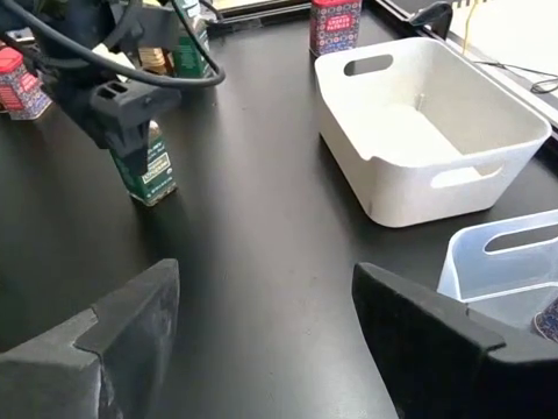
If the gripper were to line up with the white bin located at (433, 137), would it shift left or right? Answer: right
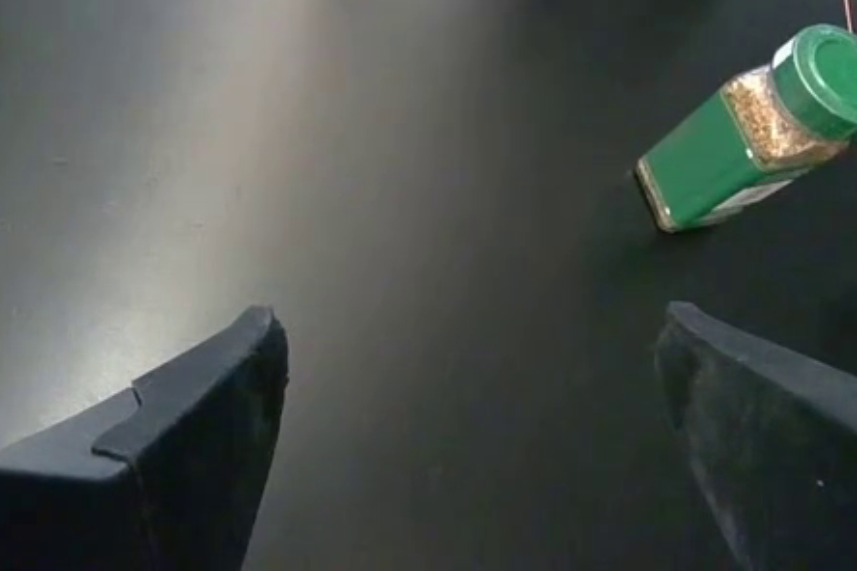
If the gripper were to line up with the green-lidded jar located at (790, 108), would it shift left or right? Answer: right
